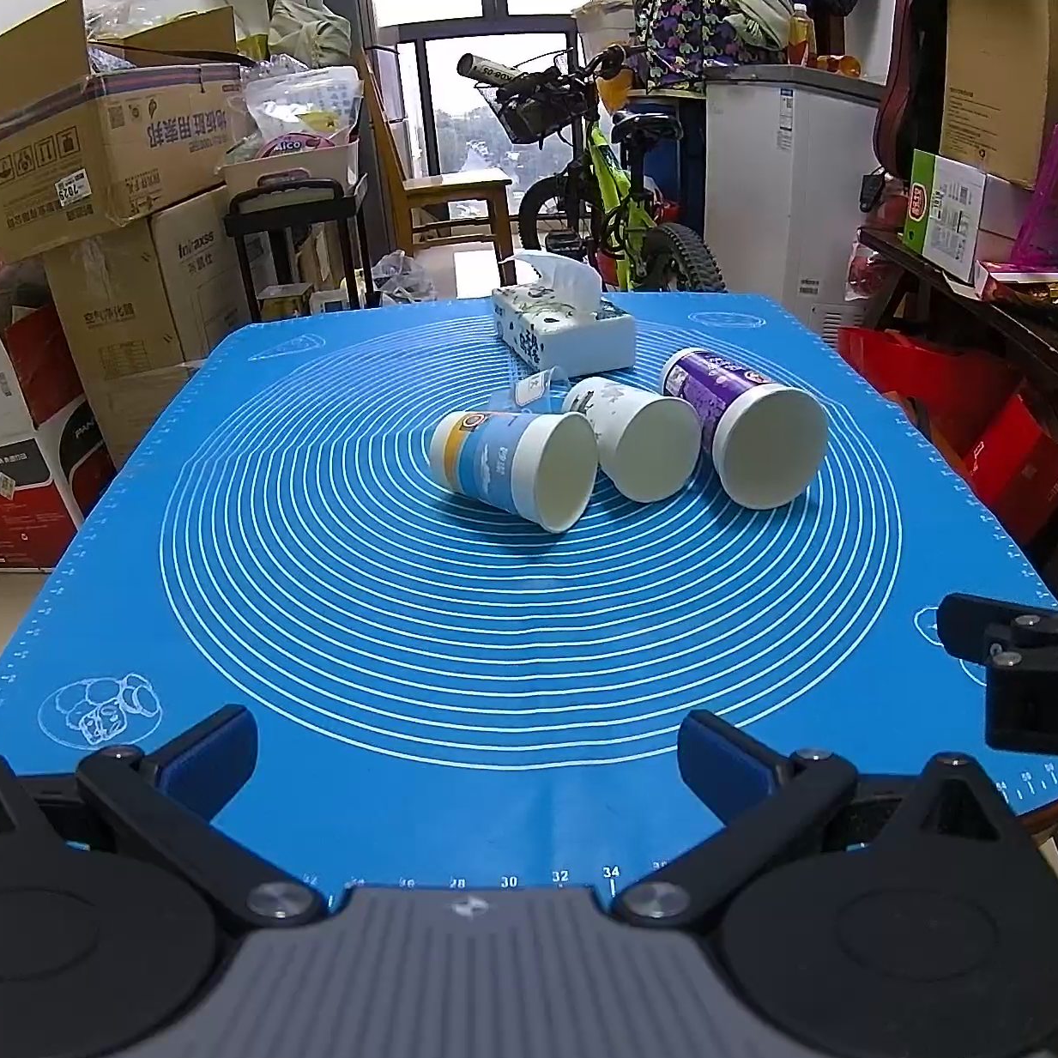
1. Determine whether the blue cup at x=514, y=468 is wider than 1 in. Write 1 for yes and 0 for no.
1
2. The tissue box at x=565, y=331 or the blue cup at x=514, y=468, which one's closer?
That would be the blue cup.
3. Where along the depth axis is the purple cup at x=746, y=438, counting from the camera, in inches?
About 13.5 in.
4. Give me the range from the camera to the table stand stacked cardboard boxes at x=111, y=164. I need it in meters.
Depth: 0.621 m.
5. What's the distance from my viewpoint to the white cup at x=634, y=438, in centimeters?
35.9 cm, roughly.
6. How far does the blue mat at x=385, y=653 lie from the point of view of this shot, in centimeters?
Its depth is about 31.5 cm.
